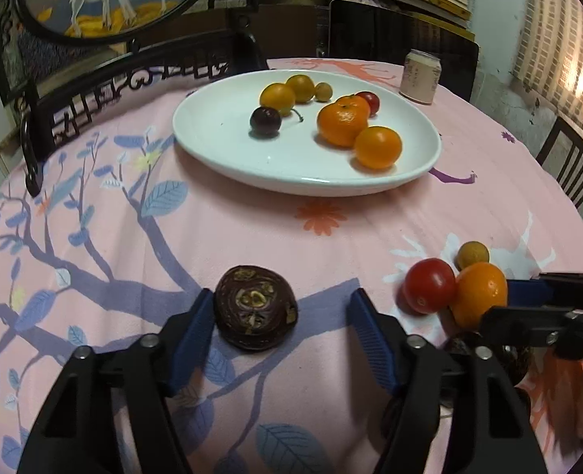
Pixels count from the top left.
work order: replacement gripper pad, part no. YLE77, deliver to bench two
<question>Compute the norm of the vector from the spot at (x=324, y=41) to the dark cherry at (x=265, y=120). I need it in mm. Leave out the unit.</question>
<answer>1003</answer>
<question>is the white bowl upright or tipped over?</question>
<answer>it's upright</answer>
<question>Estimate the camera's range to the spot at (x=324, y=41). I need it in mm. Leave out the unit.</question>
<answer>839</answer>
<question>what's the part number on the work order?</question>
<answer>YLE77</answer>
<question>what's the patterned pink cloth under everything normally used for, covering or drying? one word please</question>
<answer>covering</answer>
<question>How far away from the viewer does the dark cherry at (x=265, y=120) sit in mm? Leave out the unit.</question>
<answer>198</answer>
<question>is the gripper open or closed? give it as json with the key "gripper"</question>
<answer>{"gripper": "open"}</answer>
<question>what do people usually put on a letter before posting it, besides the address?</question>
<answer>a postage stamp</answer>
